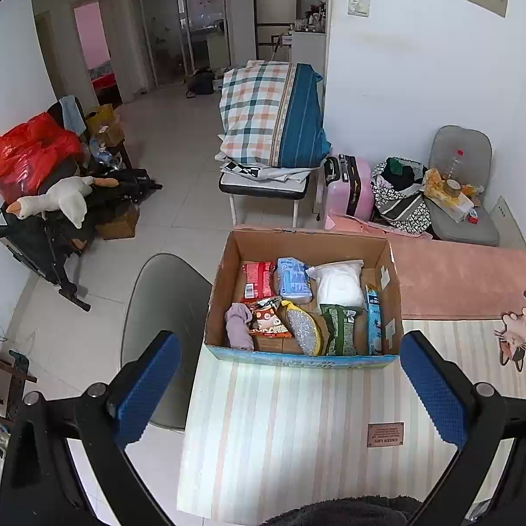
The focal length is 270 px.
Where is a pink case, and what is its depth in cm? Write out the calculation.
Pixel: (348, 175)
Opposite edges: (326, 187), (372, 187)
Span in the image = 372 - 326 = 46 px
Real span ≈ 21.5 cm
Distance from the camera = focal length × real span / span in the image = 270 × 21.5 / 46 = 126.2 cm
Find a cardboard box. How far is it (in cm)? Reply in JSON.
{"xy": [121, 227], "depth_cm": 159.8}
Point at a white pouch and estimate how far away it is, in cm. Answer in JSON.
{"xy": [338, 279], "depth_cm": 55.3}
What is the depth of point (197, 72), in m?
3.236
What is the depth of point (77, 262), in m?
1.523
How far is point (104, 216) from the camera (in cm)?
158.9
